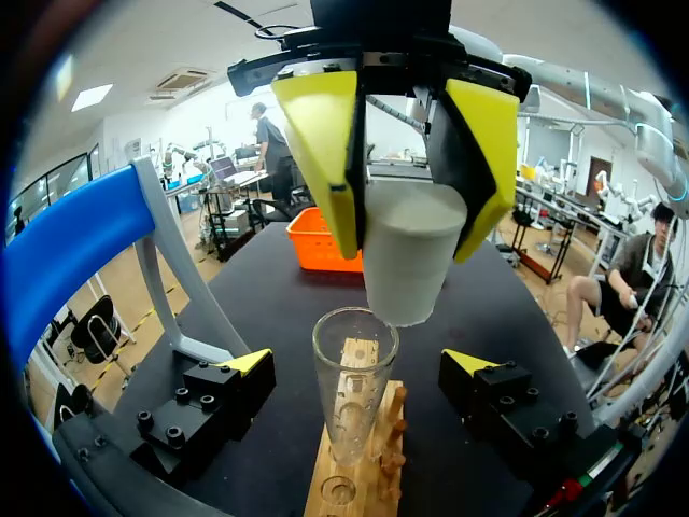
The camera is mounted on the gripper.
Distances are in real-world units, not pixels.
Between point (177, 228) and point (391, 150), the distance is 510.3 cm.
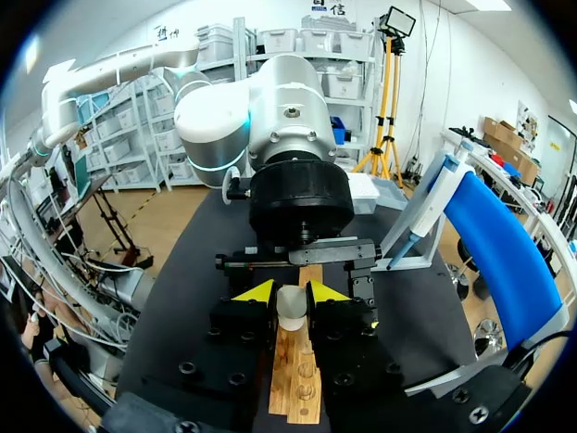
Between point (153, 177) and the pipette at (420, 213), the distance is 271.9 cm.
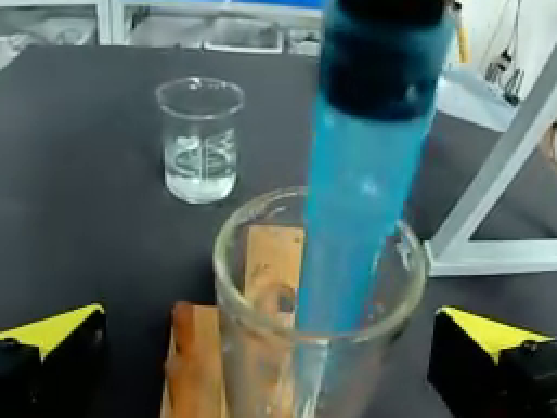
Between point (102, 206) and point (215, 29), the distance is 179.9 cm.
